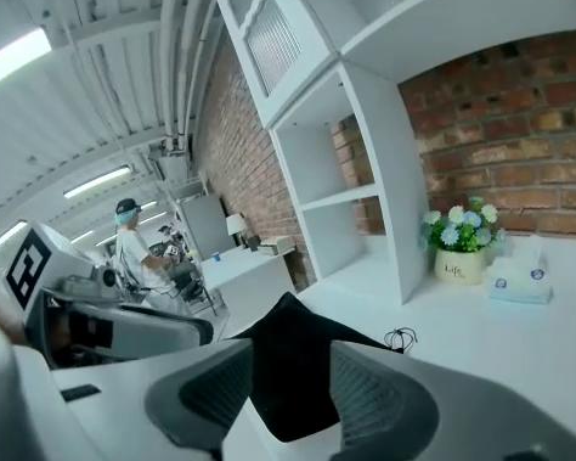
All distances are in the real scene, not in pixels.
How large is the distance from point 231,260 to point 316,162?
1.20 m

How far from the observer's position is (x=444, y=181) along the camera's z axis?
0.43 meters

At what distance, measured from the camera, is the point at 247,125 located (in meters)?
1.23

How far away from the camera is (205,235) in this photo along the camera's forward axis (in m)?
2.24

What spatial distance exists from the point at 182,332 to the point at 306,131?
60.8 centimetres

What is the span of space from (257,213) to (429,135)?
1408mm

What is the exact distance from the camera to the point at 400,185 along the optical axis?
0.34m

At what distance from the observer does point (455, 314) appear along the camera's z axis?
0.25 metres

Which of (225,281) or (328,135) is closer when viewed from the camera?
(328,135)

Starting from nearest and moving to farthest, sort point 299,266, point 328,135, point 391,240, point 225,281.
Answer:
point 391,240
point 328,135
point 225,281
point 299,266

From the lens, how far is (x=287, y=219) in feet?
4.10

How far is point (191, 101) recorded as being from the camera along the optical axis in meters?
1.72

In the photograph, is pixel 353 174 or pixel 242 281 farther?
pixel 242 281

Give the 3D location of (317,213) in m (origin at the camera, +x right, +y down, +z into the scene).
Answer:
(0.093, -0.054, 0.570)

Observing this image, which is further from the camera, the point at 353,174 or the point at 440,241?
the point at 353,174

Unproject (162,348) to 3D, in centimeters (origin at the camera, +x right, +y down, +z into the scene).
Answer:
(-9.5, 8.4, 10.4)

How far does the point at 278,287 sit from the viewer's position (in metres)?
1.18

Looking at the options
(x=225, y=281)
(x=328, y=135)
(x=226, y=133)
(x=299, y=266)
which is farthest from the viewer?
(x=226, y=133)

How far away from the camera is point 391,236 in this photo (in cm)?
31.8

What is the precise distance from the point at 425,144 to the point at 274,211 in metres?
1.05

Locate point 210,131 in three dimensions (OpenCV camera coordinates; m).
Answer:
(-0.881, -1.140, 1.933)

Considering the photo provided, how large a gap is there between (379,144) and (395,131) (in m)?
0.09

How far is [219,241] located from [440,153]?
2.34m
